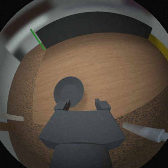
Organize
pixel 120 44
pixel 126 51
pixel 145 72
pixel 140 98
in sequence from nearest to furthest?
1. pixel 140 98
2. pixel 145 72
3. pixel 126 51
4. pixel 120 44

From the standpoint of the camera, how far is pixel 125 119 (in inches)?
24.68

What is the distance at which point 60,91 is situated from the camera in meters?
0.287

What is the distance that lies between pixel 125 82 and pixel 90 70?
0.190 metres

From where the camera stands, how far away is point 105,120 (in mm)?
65

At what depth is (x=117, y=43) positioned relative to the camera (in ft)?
1.300

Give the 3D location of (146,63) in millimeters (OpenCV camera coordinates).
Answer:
(462, -161, 274)

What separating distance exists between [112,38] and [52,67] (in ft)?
1.977

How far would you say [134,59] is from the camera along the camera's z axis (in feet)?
0.995

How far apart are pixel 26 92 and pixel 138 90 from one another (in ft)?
6.903

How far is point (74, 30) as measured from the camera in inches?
19.11

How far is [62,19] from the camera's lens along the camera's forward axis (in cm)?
33.9

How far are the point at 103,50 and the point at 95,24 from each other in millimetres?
415

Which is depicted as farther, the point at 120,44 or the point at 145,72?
the point at 120,44

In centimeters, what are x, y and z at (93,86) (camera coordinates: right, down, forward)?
(4.2, 1.3, 27.4)

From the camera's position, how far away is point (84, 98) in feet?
0.851

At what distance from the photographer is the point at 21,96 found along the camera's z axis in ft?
3.921

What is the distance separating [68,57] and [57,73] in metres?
0.139

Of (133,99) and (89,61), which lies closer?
(133,99)

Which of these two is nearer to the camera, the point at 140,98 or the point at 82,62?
the point at 140,98

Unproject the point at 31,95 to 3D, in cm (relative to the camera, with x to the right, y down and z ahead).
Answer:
(-128.0, 27.2, 109.5)

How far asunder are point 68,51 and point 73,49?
1.65 inches

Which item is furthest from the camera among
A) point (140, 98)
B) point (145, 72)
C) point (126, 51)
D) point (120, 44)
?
point (120, 44)
